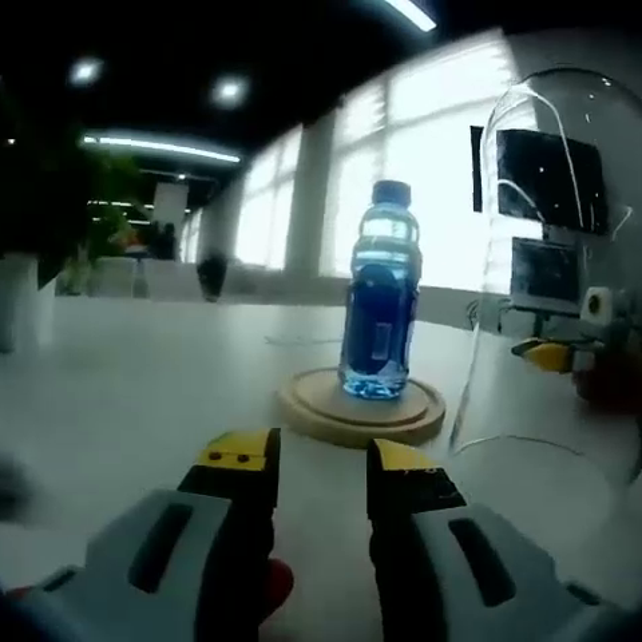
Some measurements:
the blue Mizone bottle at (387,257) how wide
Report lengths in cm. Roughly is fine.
Around 6 cm, I'd say.

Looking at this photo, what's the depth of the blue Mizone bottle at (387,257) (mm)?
The camera is 243 mm from the blue Mizone bottle at (387,257).

